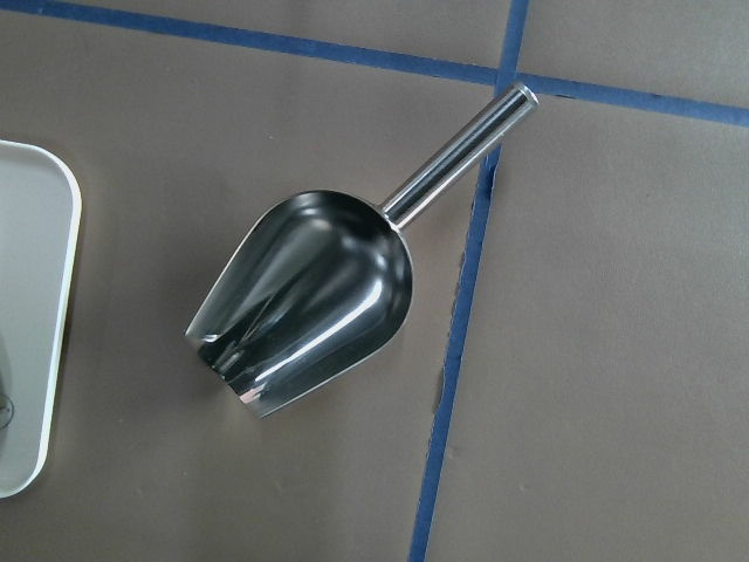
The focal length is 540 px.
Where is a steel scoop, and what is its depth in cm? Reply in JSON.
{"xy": [310, 295], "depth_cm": 30.7}
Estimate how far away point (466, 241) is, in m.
0.33
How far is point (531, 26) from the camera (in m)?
0.32
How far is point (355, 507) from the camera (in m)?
0.34
